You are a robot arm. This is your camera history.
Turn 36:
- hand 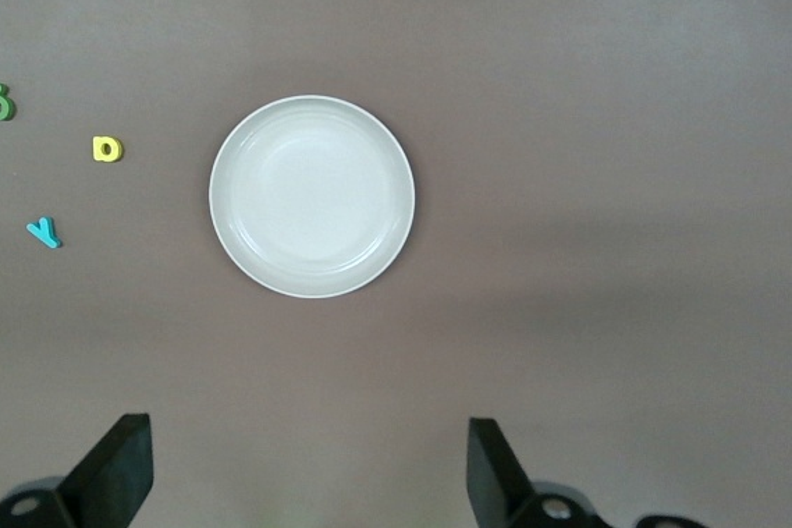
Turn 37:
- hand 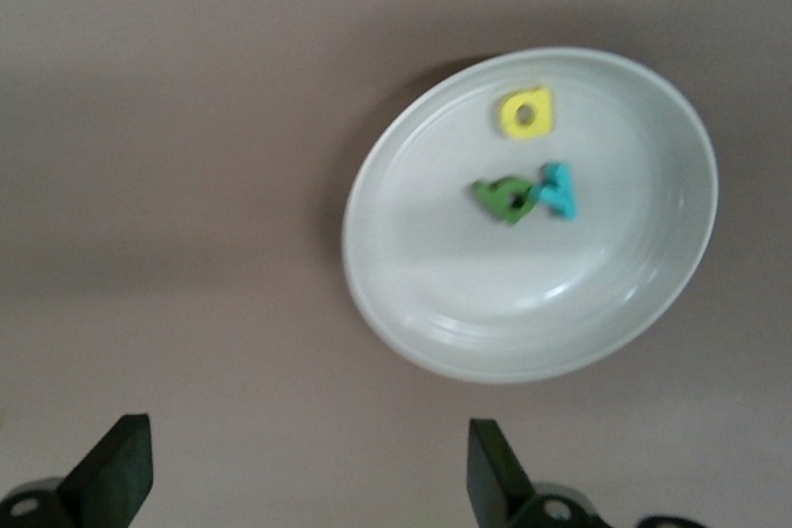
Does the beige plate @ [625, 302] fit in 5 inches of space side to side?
no
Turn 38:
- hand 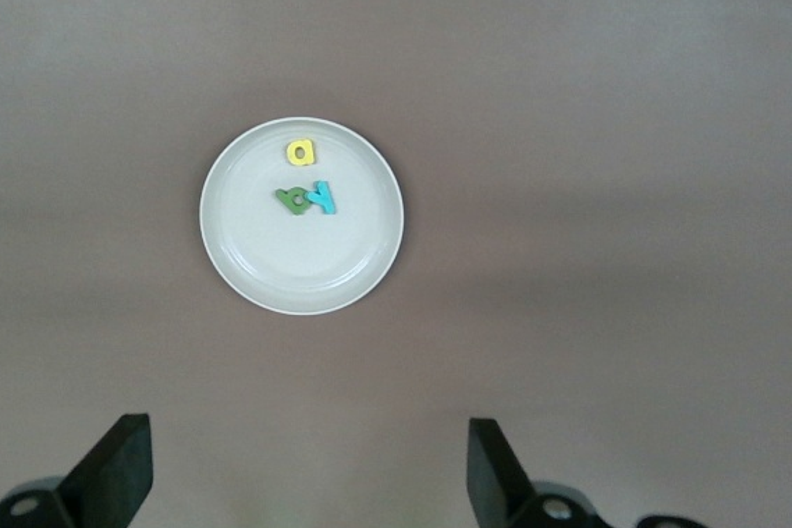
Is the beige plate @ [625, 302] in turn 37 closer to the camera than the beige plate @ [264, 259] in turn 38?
yes
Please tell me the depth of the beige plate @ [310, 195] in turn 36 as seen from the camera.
21.2 inches
